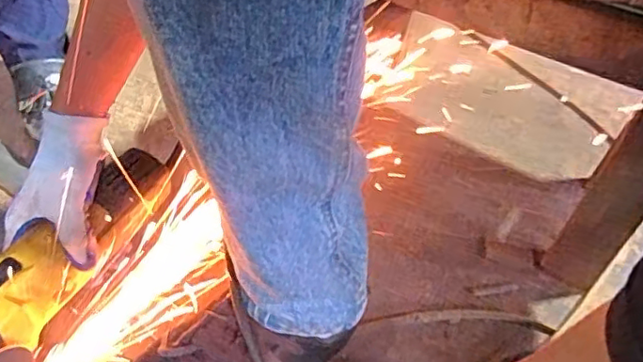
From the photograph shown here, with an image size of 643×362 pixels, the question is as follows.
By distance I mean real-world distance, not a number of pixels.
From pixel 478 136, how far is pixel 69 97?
592mm

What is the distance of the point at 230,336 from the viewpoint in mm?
399

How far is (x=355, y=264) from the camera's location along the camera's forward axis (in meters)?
0.404

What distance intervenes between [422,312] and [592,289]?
181 millimetres

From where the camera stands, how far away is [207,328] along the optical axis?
0.408 metres

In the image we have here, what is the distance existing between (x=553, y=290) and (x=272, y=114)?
19.15 inches

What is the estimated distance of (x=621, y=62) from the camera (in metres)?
0.519

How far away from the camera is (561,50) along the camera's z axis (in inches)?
21.15

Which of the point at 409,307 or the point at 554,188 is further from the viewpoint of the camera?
the point at 554,188

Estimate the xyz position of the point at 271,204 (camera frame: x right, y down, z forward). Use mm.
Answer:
(-29, 13, 324)

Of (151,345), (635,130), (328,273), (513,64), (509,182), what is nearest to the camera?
(328,273)

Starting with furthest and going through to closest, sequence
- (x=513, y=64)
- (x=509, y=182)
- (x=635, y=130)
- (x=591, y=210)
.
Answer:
(x=513, y=64) > (x=509, y=182) > (x=591, y=210) > (x=635, y=130)

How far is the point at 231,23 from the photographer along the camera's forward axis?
258 mm

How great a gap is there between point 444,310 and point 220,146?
1.344ft

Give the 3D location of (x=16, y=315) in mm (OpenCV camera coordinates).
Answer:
(-216, 97, 384)

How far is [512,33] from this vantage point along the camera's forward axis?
551 millimetres

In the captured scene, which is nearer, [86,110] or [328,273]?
[328,273]

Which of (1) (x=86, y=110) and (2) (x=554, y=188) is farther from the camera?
(2) (x=554, y=188)

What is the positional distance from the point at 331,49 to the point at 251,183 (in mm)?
79

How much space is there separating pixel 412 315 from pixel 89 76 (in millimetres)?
387

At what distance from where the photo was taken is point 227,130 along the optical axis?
0.278m

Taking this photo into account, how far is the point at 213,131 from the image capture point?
275 mm

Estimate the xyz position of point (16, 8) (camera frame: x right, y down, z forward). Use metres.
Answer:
(-0.369, -0.209, 0.640)
